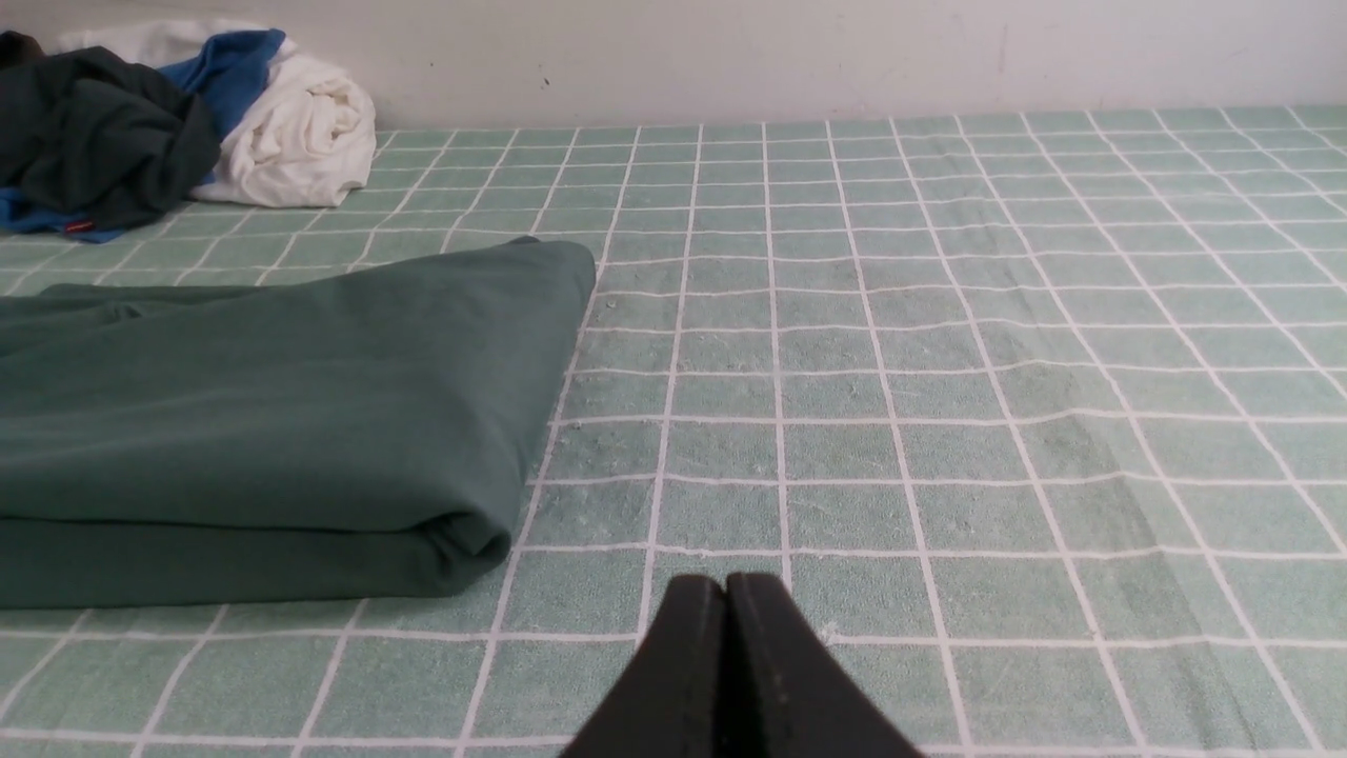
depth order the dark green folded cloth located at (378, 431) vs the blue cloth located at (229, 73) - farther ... The blue cloth.
